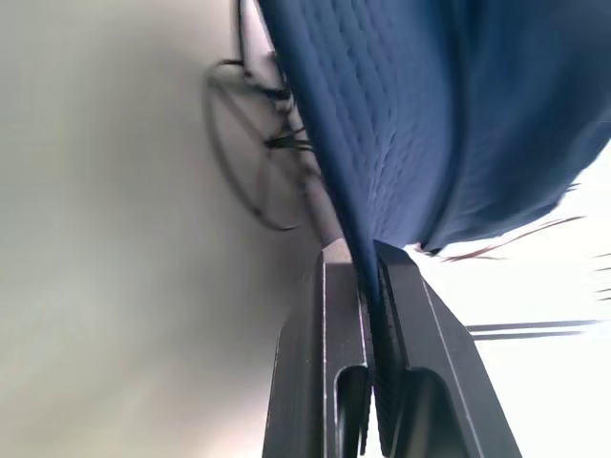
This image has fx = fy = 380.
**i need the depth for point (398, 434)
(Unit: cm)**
Point (398, 434) has a depth from the camera of 6.5 centimetres.

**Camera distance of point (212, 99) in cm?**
The estimated depth of point (212, 99) from the camera is 27.1 centimetres.

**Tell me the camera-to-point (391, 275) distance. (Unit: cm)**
In this image, the depth of point (391, 275) is roughly 7.2 centimetres.

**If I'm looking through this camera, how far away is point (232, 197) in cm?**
Measured from the camera, point (232, 197) is 26.3 centimetres away.

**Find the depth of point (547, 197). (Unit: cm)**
The camera sees point (547, 197) at a depth of 20.8 centimetres.

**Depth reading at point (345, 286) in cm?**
Relative to the camera, point (345, 286) sits at a depth of 7.1 centimetres.

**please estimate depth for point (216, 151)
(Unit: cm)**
The estimated depth of point (216, 151) from the camera is 26.0 centimetres.

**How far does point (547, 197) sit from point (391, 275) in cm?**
distance from point (391, 275) to point (547, 197) is roughly 18.3 centimetres

